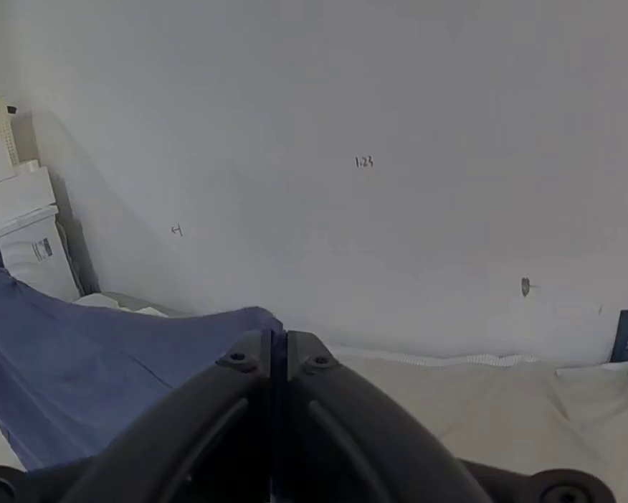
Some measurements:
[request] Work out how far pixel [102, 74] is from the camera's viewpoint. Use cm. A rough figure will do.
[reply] 112
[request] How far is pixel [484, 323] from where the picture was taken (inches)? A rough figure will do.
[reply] 34
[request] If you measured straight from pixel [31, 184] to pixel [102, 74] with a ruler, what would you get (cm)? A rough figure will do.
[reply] 56
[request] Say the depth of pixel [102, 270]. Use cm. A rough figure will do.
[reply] 157
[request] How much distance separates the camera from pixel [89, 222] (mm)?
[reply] 1482
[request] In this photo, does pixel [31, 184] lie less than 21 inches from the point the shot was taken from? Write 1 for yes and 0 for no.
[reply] 0
